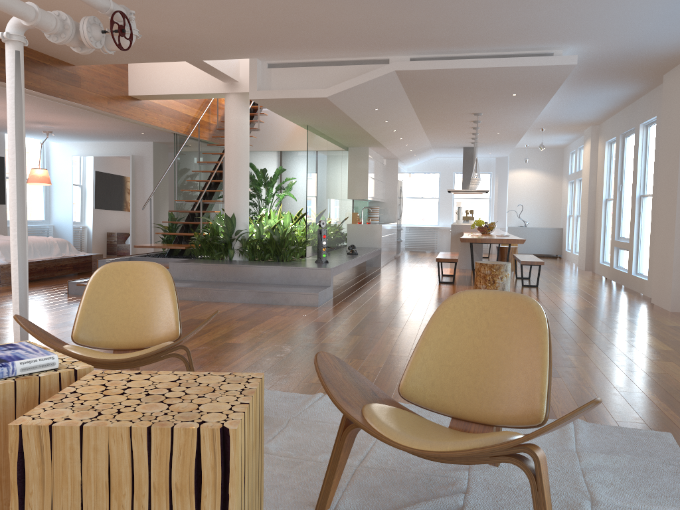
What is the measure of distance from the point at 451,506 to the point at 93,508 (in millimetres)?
1215

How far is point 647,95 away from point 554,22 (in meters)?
3.69

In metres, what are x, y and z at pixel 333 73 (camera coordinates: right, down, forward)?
(-0.08, -1.99, 6.44)

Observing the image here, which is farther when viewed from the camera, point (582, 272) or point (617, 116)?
point (582, 272)

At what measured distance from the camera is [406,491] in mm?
2192

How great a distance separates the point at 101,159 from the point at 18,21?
327 inches

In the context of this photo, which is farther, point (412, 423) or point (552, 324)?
point (552, 324)

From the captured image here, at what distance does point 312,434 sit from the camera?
2736 millimetres

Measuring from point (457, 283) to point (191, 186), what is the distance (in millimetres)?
4839

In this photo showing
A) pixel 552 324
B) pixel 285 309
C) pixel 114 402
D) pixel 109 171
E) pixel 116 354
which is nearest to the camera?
pixel 114 402

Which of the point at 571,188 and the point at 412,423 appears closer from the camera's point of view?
the point at 412,423

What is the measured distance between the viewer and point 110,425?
1409mm

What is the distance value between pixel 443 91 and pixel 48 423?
6.58 meters

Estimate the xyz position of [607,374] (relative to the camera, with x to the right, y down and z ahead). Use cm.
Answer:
(176, 79, 386)

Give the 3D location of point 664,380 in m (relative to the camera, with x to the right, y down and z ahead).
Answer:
(2.07, 0.80, 3.76)

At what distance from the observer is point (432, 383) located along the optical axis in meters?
2.24

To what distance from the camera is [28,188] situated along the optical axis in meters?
11.5

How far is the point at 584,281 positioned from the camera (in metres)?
9.37

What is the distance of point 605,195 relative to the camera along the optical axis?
1035 cm

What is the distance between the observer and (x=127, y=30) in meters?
4.25

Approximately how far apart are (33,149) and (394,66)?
28.4ft

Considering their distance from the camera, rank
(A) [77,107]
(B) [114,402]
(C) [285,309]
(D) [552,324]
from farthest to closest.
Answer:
(A) [77,107], (C) [285,309], (D) [552,324], (B) [114,402]

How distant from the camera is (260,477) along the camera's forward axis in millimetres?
1845
